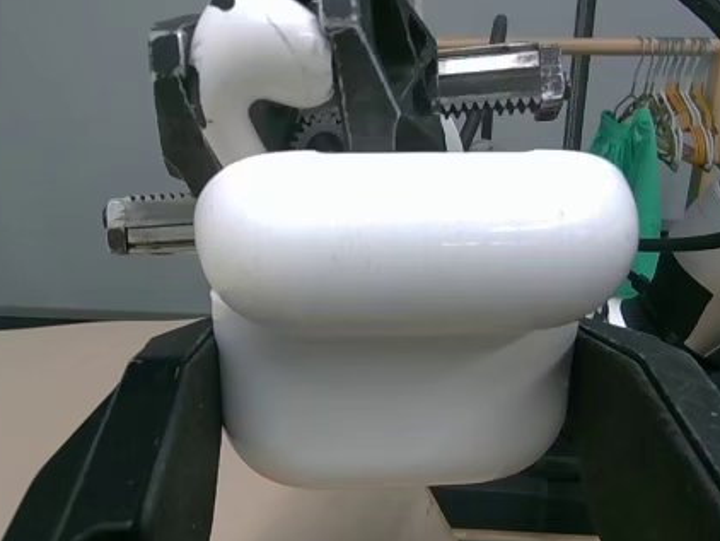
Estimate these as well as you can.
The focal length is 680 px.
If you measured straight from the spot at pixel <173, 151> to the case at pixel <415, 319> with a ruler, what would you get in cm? Around 5.4 cm.
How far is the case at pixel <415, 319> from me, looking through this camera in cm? Around 7.8 cm.
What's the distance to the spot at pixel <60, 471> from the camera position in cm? I'd estimate 6.4 cm.
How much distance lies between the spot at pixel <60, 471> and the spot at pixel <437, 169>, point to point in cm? I'd say 5.2 cm.
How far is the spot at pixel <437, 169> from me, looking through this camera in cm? Its depth is about 7.8 cm.
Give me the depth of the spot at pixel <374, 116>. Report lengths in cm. Roughly 10.4 cm.
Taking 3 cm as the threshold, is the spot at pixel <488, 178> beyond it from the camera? Yes.
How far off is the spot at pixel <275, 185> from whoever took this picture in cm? 7.6 cm.
